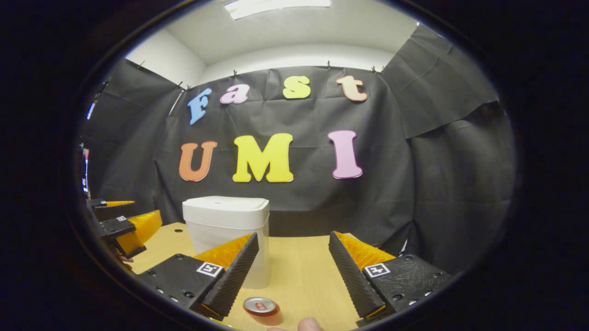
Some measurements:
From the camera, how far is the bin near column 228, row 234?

around 24.9 cm

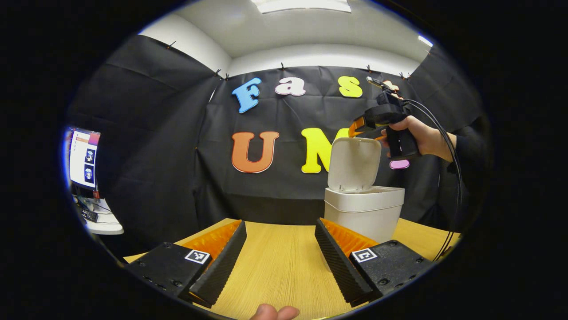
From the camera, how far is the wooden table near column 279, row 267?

around 30.1 cm

